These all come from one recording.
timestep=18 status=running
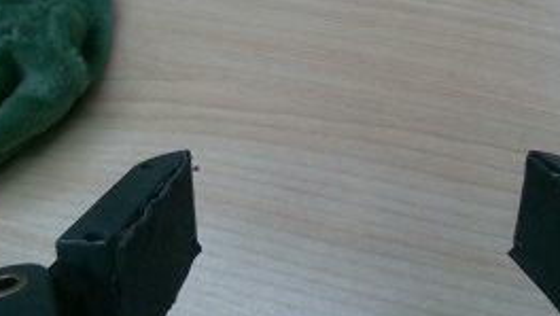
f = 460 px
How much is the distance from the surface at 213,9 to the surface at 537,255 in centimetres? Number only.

20.5

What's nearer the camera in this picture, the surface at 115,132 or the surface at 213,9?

surface at 115,132

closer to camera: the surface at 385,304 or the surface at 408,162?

surface at 385,304

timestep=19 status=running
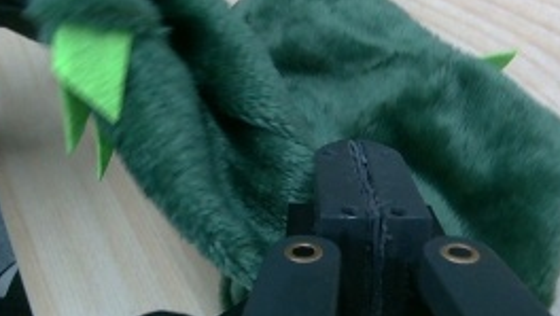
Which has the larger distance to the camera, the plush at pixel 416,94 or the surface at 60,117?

surface at 60,117

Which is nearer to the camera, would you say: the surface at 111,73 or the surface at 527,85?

surface at 111,73

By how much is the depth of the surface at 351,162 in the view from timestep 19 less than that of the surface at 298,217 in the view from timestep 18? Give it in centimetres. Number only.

7.0

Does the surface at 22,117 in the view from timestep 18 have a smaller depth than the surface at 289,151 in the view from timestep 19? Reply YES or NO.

NO

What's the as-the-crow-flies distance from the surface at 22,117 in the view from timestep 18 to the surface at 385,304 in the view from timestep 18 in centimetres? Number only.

15.1

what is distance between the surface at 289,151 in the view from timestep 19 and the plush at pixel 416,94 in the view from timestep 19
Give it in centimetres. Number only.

3.4

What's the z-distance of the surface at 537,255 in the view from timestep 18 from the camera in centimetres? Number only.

8.7

